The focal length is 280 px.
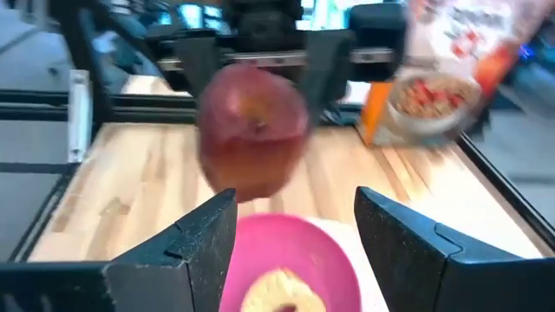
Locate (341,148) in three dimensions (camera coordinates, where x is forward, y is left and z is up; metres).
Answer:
(0.555, -0.128, 0.016)

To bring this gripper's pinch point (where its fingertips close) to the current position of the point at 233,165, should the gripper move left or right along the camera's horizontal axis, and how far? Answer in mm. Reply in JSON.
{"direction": "left", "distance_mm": 30}

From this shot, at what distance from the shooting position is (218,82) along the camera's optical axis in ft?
0.42

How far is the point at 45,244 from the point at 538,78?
4660 millimetres

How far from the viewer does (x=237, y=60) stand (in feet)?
0.66

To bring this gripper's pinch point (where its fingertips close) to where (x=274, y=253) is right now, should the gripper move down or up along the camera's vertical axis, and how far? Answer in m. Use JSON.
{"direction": "down", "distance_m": 0.107}

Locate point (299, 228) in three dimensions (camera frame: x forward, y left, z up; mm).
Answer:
(383, -32, -97)

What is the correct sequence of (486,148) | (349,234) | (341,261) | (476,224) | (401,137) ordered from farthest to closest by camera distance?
(486,148)
(401,137)
(476,224)
(349,234)
(341,261)

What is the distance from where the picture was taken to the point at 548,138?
242.1 cm

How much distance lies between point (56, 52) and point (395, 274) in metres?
3.34

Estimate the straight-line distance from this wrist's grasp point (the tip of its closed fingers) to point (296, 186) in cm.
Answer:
36.0

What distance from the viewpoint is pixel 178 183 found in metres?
0.44

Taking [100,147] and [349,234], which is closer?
[349,234]

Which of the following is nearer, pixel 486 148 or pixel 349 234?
pixel 349 234

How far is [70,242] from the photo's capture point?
353 mm

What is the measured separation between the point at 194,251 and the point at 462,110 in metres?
0.60

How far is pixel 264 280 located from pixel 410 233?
0.914 feet

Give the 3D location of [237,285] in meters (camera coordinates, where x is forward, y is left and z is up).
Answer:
(0.328, 0.046, -0.151)

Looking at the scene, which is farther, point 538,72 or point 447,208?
point 538,72

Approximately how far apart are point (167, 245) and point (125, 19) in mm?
488

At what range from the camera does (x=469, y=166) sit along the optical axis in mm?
556

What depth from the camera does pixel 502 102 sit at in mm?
2857

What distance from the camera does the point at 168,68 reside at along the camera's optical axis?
21.8cm

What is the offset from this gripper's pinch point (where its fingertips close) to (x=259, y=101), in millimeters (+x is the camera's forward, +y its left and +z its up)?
(17, 18, 43)

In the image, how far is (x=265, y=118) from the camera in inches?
4.91

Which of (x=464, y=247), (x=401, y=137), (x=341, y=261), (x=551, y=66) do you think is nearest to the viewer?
(x=464, y=247)

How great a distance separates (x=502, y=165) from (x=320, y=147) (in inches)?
86.52
